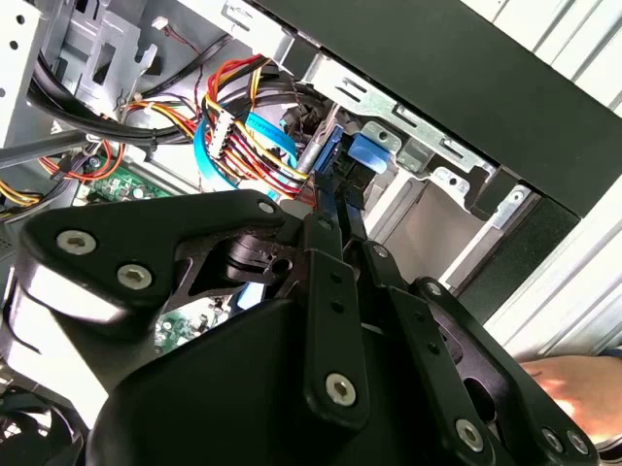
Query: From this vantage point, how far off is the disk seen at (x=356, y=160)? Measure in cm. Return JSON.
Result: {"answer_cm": 16.6}
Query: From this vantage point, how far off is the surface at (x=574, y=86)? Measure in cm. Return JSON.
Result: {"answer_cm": 13.5}
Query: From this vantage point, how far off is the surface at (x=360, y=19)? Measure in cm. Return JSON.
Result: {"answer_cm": 13.1}
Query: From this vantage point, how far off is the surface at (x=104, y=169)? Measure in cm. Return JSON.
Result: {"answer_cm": 30.0}
